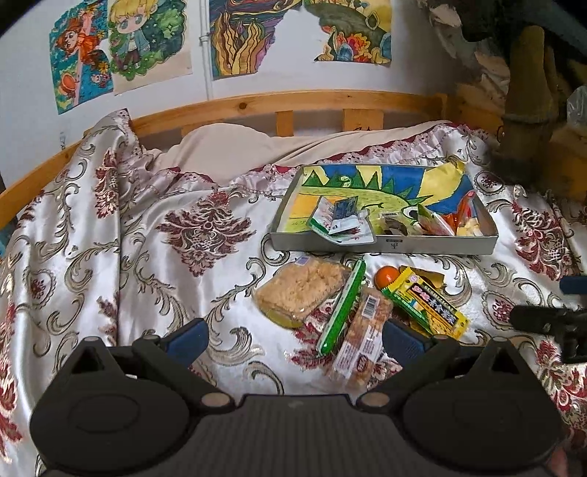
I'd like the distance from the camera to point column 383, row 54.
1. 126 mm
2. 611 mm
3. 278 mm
2
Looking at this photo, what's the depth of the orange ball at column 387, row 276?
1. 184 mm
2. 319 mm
2
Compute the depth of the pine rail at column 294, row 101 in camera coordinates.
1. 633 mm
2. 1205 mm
1
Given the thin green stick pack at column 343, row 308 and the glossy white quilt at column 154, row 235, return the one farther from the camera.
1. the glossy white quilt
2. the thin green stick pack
1
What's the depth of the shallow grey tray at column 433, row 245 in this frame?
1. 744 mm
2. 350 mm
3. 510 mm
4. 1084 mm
2
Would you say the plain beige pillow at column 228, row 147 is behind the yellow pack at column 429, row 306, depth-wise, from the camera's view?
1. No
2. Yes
2
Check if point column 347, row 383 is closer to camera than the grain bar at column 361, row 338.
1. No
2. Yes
2
